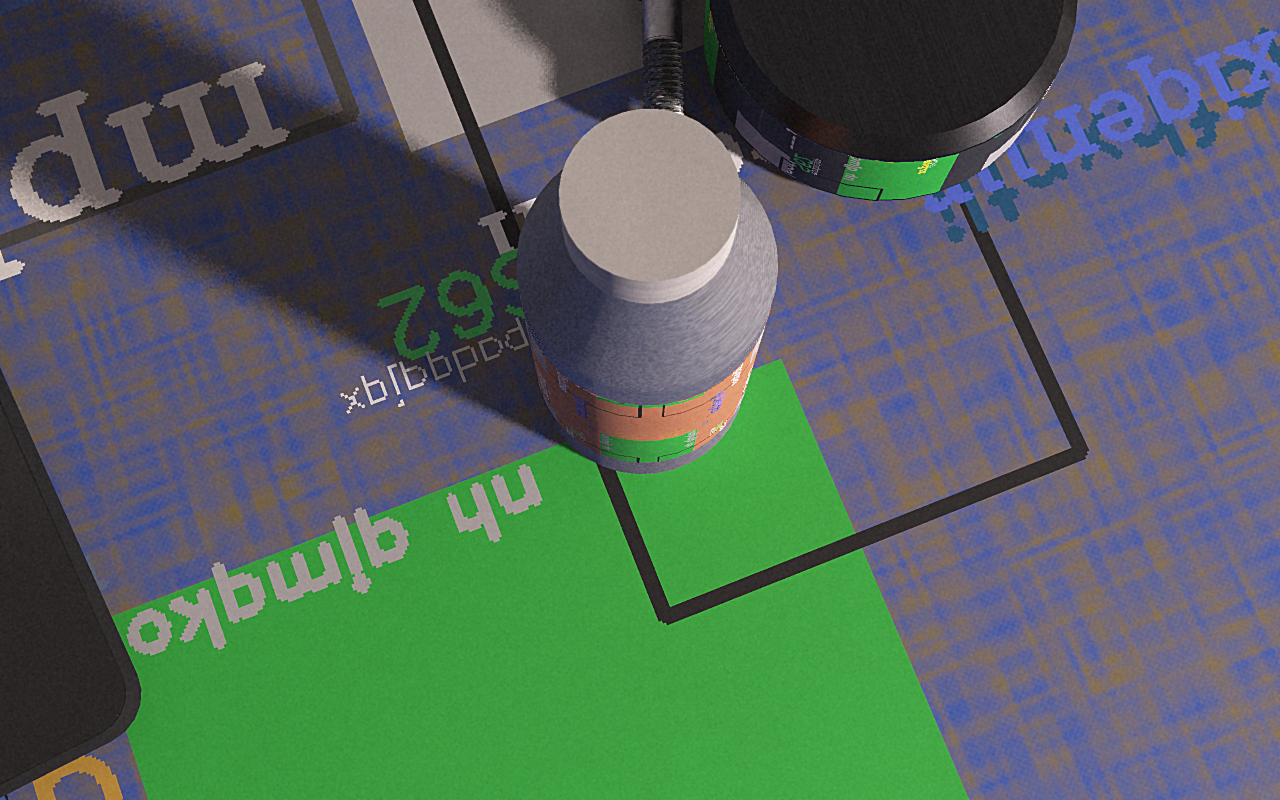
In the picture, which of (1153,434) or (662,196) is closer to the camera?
(662,196)

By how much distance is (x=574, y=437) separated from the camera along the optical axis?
378 millimetres

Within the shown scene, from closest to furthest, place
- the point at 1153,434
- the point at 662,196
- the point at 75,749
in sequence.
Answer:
the point at 662,196, the point at 75,749, the point at 1153,434

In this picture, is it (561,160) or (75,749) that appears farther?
(561,160)

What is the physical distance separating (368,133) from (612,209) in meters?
0.152

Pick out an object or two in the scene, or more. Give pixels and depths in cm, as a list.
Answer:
- bottle [645, 291]: 27.9 cm

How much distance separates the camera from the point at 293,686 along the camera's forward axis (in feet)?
1.250

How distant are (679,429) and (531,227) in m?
0.060

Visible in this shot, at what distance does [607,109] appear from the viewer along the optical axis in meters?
0.412

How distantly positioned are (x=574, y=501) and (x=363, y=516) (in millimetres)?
49

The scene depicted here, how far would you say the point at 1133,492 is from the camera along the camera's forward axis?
39.2cm

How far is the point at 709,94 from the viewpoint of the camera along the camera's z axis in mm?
413

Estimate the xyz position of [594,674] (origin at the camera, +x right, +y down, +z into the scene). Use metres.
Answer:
(-0.010, 0.062, 0.382)

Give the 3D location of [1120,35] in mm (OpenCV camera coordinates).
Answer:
(120, -91, 418)

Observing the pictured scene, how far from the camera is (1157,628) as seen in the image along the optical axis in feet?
1.265

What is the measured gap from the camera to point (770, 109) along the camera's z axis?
1.243 feet

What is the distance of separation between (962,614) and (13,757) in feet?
0.703

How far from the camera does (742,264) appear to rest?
0.977ft
